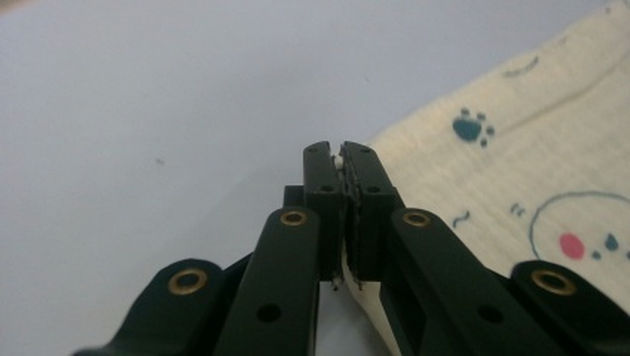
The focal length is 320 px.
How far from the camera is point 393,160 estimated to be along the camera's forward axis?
0.365ft

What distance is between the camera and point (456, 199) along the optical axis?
103mm

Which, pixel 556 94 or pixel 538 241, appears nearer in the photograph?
pixel 538 241

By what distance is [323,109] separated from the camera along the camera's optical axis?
135 millimetres

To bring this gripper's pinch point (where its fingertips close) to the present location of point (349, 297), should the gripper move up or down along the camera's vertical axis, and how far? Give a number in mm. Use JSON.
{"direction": "down", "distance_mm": 33}

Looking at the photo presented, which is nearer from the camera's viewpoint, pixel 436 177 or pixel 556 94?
pixel 436 177

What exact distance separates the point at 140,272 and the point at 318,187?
7.0cm

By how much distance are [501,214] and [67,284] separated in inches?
5.58

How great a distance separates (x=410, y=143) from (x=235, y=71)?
8.3 cm

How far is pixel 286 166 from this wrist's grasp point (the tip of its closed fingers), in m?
0.025

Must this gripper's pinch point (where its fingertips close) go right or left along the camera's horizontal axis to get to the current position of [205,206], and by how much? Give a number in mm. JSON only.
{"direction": "left", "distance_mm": 49}

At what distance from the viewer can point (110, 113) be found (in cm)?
13.3

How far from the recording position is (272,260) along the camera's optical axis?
0.064 meters

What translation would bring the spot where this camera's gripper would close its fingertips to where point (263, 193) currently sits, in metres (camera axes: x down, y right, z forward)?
(0.004, -0.029, 0.008)

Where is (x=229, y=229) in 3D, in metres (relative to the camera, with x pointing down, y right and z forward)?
(0.018, -0.030, 0.113)

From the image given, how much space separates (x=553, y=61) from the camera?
0.145 m

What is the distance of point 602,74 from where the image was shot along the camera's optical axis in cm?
14.2

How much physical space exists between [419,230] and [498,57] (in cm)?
11.9

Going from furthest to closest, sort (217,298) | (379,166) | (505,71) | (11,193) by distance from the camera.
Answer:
(505,71)
(11,193)
(379,166)
(217,298)

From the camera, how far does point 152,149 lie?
0.126 m

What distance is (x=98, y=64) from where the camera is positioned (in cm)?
14.4

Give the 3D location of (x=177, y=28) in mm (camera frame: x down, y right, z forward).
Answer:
(-72, -66, 154)

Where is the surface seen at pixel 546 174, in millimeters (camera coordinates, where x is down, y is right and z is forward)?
(-1, 78, 108)

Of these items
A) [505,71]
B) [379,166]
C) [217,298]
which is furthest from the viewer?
[505,71]

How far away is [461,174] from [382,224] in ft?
0.140

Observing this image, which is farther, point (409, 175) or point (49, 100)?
point (49, 100)
